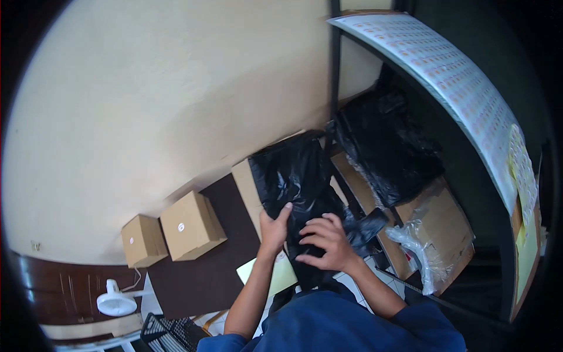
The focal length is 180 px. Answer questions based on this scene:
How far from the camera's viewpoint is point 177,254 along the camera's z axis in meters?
0.559

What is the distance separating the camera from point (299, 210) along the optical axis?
16.47 inches

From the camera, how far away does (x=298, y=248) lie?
1.315 ft

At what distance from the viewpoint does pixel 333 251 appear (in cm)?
34.1

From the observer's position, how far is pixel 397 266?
742 millimetres

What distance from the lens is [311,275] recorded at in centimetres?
41.5

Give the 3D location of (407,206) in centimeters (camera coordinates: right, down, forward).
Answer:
(46.2, 7.1, 51.8)

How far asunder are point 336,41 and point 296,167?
365 mm

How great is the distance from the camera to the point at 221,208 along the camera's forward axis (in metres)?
0.776

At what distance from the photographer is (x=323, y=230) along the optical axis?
0.375 m

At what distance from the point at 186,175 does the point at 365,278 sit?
2.242 feet

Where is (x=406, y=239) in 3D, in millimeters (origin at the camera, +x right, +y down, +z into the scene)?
(411, 171, 451)

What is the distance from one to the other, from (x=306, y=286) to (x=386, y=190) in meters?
0.397

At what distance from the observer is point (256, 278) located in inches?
13.81

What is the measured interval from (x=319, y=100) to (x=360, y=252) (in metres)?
0.531

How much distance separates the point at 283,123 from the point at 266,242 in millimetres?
473

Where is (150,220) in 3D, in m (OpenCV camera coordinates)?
(-0.650, 0.173, 0.744)

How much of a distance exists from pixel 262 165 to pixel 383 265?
1.174 metres
